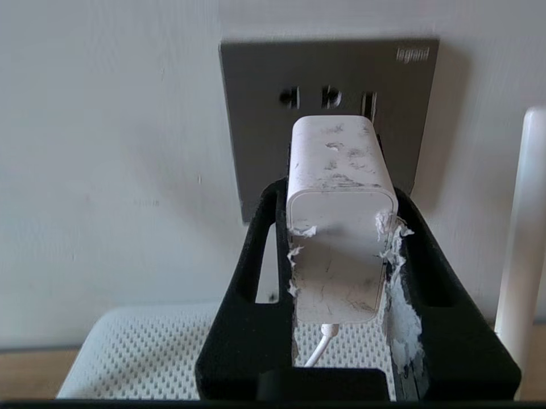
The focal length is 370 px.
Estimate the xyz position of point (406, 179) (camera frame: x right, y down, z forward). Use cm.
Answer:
(6.8, -1.3, 18.3)

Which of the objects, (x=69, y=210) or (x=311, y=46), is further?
(x=69, y=210)

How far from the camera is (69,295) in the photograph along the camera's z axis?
244 millimetres

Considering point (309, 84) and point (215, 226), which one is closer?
point (309, 84)

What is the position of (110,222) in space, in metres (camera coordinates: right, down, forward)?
(-0.090, 0.010, 0.214)

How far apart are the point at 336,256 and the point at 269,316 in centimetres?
3.3

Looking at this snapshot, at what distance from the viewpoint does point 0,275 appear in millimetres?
233

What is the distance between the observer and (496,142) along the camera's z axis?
186mm

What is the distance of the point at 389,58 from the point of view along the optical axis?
0.15m

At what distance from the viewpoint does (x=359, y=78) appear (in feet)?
0.51

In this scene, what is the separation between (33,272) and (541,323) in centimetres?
34.4

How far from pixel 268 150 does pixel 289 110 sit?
22mm

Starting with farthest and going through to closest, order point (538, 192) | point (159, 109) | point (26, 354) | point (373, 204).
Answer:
point (26, 354), point (159, 109), point (538, 192), point (373, 204)

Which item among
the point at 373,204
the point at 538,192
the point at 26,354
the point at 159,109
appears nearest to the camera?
the point at 373,204

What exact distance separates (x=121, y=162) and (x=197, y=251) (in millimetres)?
67

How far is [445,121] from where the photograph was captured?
0.18 m

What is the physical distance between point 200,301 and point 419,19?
0.675 feet

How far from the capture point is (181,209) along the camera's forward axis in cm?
20.9

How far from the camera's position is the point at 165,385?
0.21 meters

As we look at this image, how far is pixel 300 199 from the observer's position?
97mm

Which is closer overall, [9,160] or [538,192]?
[538,192]

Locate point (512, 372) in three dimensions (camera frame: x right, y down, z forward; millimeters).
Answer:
(44, 31, 64)
